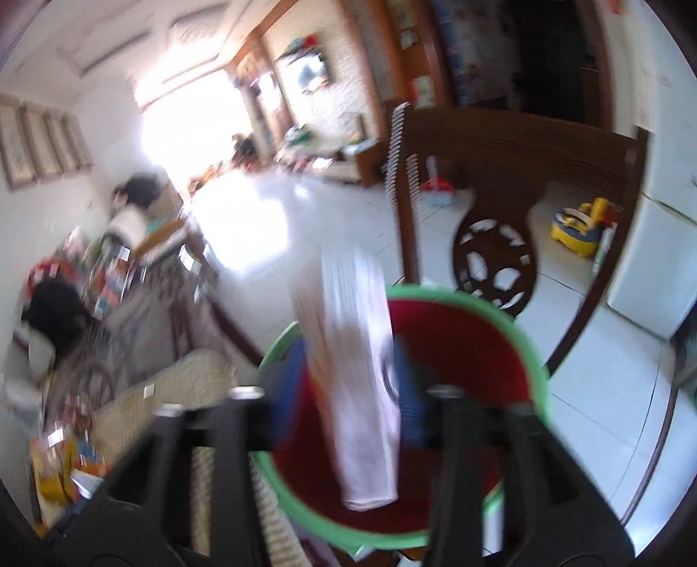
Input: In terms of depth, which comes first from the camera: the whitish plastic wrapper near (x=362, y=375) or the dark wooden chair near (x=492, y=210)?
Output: whitish plastic wrapper
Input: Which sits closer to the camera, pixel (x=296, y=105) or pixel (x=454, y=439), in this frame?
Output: pixel (x=454, y=439)
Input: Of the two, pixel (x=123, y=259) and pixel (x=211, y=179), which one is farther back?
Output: pixel (x=211, y=179)
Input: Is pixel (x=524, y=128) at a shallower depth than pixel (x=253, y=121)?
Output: yes
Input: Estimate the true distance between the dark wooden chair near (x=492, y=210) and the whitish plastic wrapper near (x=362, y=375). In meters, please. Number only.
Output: 0.36
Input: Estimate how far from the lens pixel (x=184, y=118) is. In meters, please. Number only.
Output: 3.51
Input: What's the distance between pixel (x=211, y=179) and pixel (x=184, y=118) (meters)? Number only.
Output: 1.36
